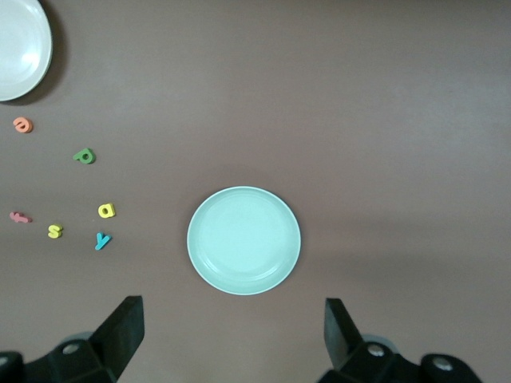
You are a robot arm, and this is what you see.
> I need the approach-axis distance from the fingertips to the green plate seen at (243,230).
39.0 cm
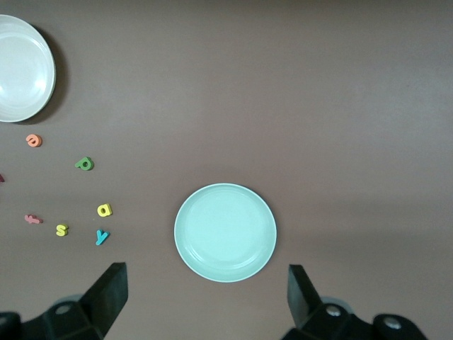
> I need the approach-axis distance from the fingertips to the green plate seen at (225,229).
37.6 cm
